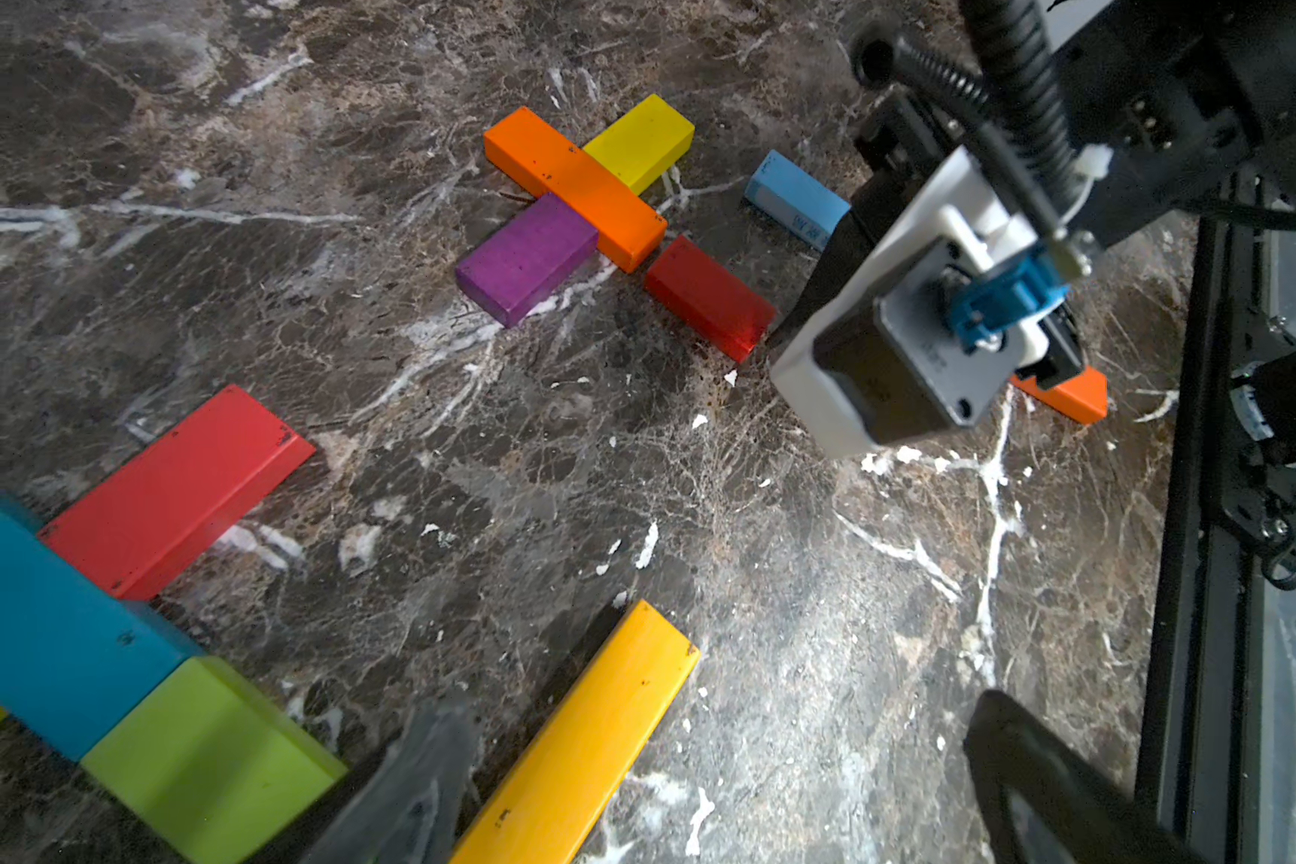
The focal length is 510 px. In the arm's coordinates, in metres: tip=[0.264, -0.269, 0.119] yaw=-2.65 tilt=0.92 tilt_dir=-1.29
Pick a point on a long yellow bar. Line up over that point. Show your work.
Long yellow bar: at (570, 747)
Where the gripper would land: (639, 693)
Offset right in the picture ≈ -0.021 m
Offset up in the picture ≈ -0.015 m
Picture right, in the arm's axes = (cos(yaw), sin(yaw)) = (cos(-2.65), sin(-2.65)) = (-0.882, -0.472)
Picture up, in the arm's axes = (-sin(yaw), cos(yaw)) = (0.472, -0.882)
Move = offset right * picture right + offset up * picture up = -0.021 * (-0.882, -0.472) + (-0.015) * (0.472, -0.882) = (0.011, 0.023) m
Target = tip + move = (0.264, -0.269) + (0.011, 0.023) = (0.275, -0.246) m
Length of the move = sqrt(0.011^2 + 0.023^2) = 0.025 m
Lined up before moving (within 0.02 m)? 0.025 >= 0.02, so no
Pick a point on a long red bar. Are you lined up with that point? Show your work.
Long red bar: at (174, 491)
Where the gripper would land: (639, 693)
Offset right in the picture ≈ -0.148 m
Offset up in the picture ≈ 0.054 m
Picture right, in the arm's axes = (cos(yaw), sin(yaw)) = (cos(-2.65), sin(-2.65)) = (-0.882, -0.472)
Picture up, in the arm's axes = (-sin(yaw), cos(yaw)) = (0.472, -0.882)
Move = offset right * picture right + offset up * picture up = -0.148 * (-0.882, -0.472) + 0.054 * (0.472, -0.882) = (0.156, 0.022) m
Target = tip + move = (0.264, -0.269) + (0.156, 0.022) = (0.420, -0.247) m
Length of the move = sqrt(0.156^2 + 0.022^2) = 0.158 m
Lined up (within 0.02 m)? 0.158 >= 0.02, so no
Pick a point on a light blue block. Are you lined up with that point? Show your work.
Light blue block: at (795, 198)
Where the gripper would land: (639, 693)
Offset right in the picture ≈ 0.074 m
Offset up in the picture ≈ 0.231 m
Picture right, in the arm's axes = (cos(yaw), sin(yaw)) = (cos(-2.65), sin(-2.65)) = (-0.882, -0.472)
Picture up, in the arm's axes = (-sin(yaw), cos(yaw)) = (0.472, -0.882)
Move = offset right * picture right + offset up * picture up = 0.074 * (-0.882, -0.472) + 0.231 * (0.472, -0.882) = (0.044, -0.239) m
Target = tip + move = (0.264, -0.269) + (0.044, -0.239) = (0.308, -0.508) m
Length of the move = sqrt(0.044^2 + (-0.239)^2) = 0.243 m
Lined up (within 0.02 m)? 0.243 >= 0.02, so no
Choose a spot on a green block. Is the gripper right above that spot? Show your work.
Green block: at (208, 759)
Where the gripper would land: (639, 693)
Offset right in the picture ≈ -0.118 m
Offset up in the picture ≈ -0.014 m
Picture right, in the arm's axes = (cos(yaw), sin(yaw)) = (cos(-2.65), sin(-2.65)) = (-0.882, -0.472)
Picture up, in the arm's axes = (-sin(yaw), cos(yaw)) = (0.472, -0.882)
Move = offset right * picture right + offset up * picture up = -0.118 * (-0.882, -0.472) + (-0.014) * (0.472, -0.882) = (0.097, 0.068) m
Target = tip + move = (0.264, -0.269) + (0.097, 0.068) = (0.361, -0.201) m
Length of the move = sqrt(0.097^2 + 0.068^2) = 0.118 m
Lined up (within 0.02 m)? 0.118 >= 0.02, so no
